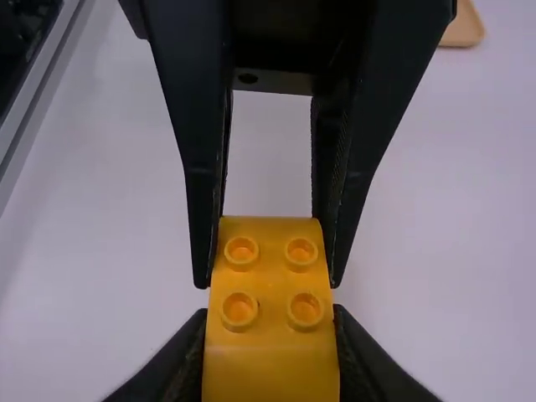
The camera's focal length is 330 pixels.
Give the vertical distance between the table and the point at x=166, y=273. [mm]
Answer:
0 mm
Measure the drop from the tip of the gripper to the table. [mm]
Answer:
178 mm
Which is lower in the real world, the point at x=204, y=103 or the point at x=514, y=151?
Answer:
the point at x=514, y=151
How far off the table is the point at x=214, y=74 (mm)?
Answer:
226 mm
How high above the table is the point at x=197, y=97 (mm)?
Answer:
222 mm
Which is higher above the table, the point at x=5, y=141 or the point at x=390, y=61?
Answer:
the point at x=390, y=61
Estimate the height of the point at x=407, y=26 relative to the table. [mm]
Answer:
233 mm
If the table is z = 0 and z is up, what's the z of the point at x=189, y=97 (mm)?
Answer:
222 mm
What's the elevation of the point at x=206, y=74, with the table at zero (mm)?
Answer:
226 mm
